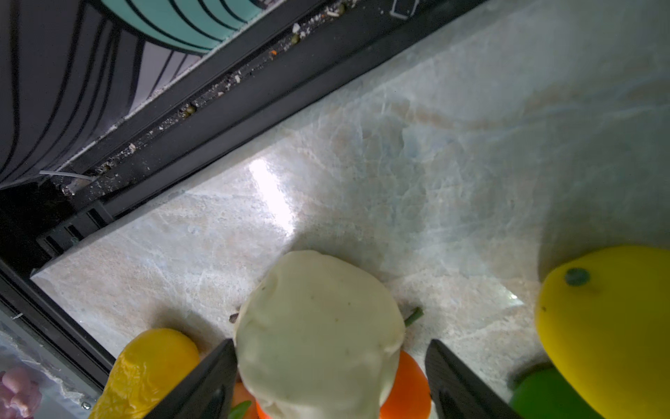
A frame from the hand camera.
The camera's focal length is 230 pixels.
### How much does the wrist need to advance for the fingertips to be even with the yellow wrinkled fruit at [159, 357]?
~3.3cm

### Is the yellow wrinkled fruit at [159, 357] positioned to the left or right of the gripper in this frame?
Left

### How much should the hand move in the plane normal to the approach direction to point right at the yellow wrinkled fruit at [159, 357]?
Left by 10.4cm and down by 5.0cm

